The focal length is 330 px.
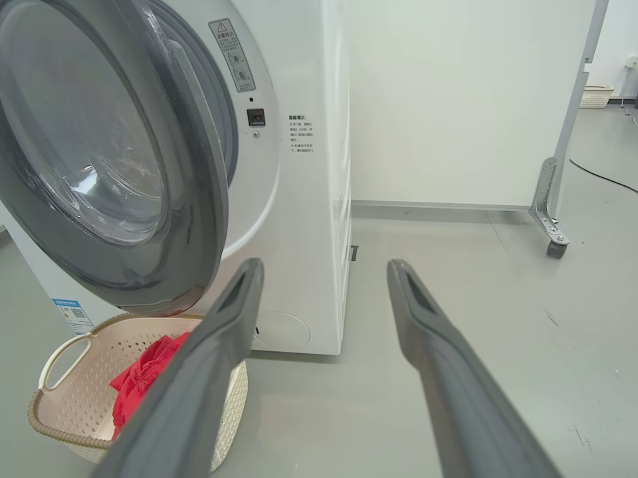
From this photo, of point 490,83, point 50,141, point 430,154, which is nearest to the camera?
point 50,141

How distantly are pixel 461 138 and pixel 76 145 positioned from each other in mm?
866

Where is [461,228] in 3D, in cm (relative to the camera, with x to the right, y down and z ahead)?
(44.5, -3.3, 103.8)

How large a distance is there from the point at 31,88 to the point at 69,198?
152 millimetres

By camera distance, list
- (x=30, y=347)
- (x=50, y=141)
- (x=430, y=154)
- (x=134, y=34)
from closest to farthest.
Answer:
(x=134, y=34)
(x=50, y=141)
(x=30, y=347)
(x=430, y=154)

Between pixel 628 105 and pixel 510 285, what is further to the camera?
pixel 628 105

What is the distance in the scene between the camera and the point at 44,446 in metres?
0.48

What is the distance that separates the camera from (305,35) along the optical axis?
34.7 centimetres

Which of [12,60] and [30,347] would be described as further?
[30,347]

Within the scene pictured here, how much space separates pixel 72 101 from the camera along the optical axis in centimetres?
44.6

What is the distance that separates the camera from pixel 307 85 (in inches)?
14.60

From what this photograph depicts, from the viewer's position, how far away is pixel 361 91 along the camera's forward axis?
2.910 ft

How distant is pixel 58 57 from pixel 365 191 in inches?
31.06

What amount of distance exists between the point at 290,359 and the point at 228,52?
51.3 centimetres

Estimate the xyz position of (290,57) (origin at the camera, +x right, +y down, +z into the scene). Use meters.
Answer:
(-0.032, -0.194, 0.360)

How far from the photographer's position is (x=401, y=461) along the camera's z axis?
1.489 feet

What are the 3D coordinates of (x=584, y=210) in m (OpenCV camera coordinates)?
(0.887, -0.095, 1.096)

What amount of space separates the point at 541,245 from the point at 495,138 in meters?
0.33

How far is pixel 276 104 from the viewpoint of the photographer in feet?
1.26

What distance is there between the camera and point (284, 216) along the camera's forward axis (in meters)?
0.45

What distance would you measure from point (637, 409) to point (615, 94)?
10.270ft

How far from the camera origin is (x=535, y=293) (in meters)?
0.76
